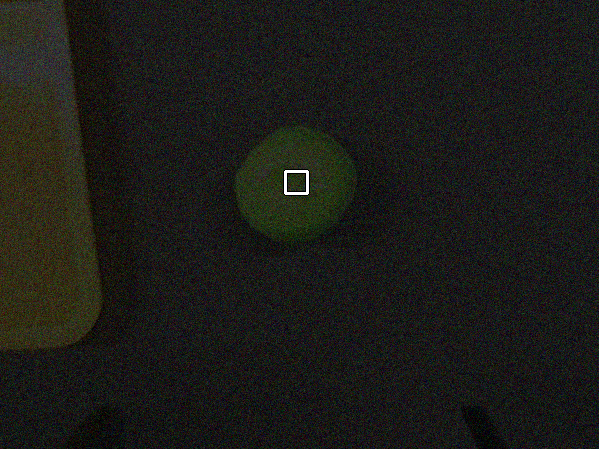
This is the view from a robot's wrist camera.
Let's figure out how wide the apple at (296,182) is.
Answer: 7.2 centimeters.
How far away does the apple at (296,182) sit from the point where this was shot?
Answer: 32.1 centimeters.
